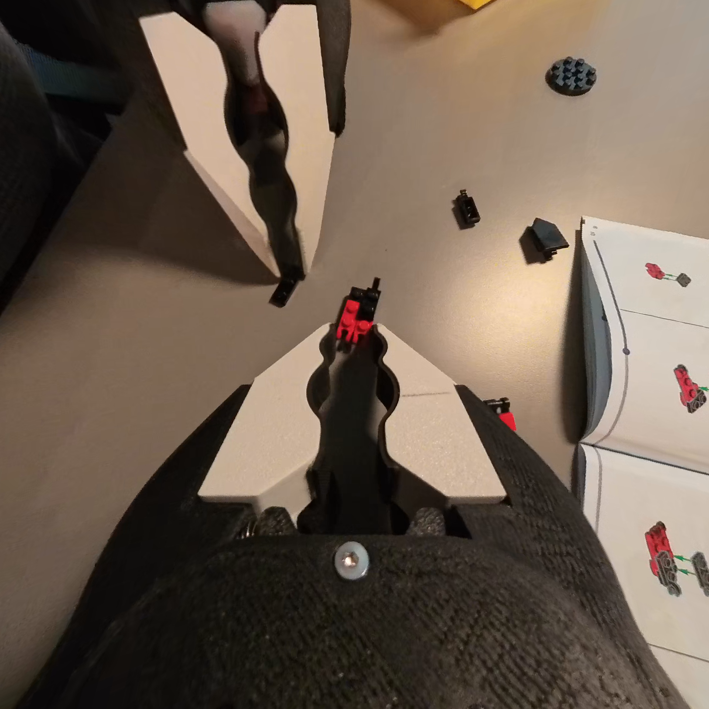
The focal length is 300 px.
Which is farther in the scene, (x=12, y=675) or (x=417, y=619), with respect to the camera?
(x=12, y=675)

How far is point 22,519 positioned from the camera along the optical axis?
0.129 metres

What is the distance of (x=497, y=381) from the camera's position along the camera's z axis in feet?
0.488

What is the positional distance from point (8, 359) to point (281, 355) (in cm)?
13.6

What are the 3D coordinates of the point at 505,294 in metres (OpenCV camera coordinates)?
(0.083, -0.033, 0.163)

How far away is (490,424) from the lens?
81 millimetres

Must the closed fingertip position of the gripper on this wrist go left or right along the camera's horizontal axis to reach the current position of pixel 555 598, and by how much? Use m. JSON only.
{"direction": "right", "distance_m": 0.031}

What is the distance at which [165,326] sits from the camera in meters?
0.156

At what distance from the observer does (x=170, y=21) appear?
109 mm

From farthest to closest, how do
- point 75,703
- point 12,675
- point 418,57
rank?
1. point 418,57
2. point 12,675
3. point 75,703

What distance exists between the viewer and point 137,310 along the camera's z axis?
15.8 centimetres

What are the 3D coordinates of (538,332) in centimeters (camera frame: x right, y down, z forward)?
(9.7, -1.2, 15.6)

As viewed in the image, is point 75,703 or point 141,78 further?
point 141,78

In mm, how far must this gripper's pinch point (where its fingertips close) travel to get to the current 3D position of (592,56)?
278

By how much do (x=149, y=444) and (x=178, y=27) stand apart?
168 millimetres

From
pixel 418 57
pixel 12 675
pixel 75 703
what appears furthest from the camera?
pixel 418 57

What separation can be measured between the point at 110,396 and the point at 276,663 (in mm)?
152

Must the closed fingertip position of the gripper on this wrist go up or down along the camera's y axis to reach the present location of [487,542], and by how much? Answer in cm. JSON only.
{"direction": "down", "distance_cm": 4.9}

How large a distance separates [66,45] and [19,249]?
183 mm

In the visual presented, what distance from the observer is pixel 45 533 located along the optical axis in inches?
5.01

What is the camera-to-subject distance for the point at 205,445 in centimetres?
7.6

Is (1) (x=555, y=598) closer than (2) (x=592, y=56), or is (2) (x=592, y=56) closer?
(1) (x=555, y=598)

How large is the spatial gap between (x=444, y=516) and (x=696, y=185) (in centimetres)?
26.8

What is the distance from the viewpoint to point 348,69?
8.38 inches

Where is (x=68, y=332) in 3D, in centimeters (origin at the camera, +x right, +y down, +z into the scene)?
(-14.8, -1.1, 15.4)

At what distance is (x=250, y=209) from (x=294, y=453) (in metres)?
0.116

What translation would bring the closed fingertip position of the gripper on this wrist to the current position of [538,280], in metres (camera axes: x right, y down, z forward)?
(0.102, -0.027, 0.012)
